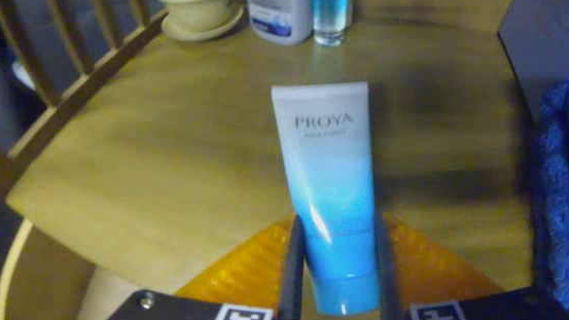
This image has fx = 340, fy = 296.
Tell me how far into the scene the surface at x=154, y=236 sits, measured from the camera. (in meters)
Around 0.198 m.

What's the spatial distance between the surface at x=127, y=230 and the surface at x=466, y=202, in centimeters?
About 21.6 cm, straight-line.

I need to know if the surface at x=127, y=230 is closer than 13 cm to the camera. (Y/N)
N

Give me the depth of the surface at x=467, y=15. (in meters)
About 0.294 m.

